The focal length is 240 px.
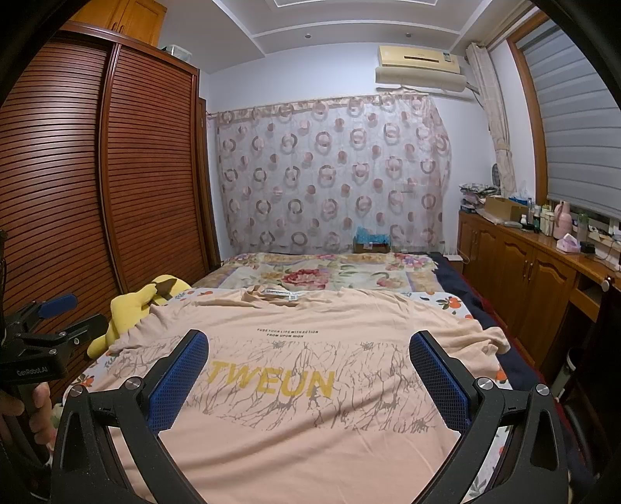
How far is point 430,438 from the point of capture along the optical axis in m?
0.18

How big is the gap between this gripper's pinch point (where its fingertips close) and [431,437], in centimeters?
19.9

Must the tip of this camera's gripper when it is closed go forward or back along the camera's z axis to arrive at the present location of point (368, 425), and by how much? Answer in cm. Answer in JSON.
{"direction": "forward", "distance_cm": 8.6}

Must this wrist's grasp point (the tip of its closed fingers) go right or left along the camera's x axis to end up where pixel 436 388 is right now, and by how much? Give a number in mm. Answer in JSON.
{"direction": "right", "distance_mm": 53}

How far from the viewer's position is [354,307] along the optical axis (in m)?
0.46

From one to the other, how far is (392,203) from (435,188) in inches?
17.73

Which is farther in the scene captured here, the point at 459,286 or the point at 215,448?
the point at 459,286

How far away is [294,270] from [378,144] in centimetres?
139.5

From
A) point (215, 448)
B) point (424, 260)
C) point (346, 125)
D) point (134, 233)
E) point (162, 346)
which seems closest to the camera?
point (215, 448)

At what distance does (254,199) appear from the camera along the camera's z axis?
2.28 m

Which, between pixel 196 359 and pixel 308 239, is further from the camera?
pixel 308 239

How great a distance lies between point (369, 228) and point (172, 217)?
5.423ft

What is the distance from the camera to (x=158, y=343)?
373mm

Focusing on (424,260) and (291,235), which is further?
(291,235)

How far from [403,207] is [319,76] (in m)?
1.50

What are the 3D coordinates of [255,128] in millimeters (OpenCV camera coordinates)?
(-519, -1321, 2035)

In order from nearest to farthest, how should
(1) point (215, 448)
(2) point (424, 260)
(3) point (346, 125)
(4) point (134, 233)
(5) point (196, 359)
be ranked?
(5) point (196, 359)
(1) point (215, 448)
(4) point (134, 233)
(2) point (424, 260)
(3) point (346, 125)

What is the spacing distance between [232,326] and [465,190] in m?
2.21

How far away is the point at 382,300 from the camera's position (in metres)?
0.46

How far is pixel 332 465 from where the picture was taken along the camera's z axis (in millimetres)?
174

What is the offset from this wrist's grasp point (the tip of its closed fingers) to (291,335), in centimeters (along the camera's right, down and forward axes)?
(-3.0, 8.3, 26.5)

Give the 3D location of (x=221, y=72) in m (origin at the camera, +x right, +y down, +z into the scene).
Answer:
(-0.972, -2.121, 1.897)

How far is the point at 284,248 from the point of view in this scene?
7.821ft

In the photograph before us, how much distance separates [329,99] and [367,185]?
893 millimetres

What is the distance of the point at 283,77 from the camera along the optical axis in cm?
183.0

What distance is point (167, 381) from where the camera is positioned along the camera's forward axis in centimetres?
7.2

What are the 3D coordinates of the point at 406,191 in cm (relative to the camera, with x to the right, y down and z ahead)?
(87.7, -66.3, 198.7)
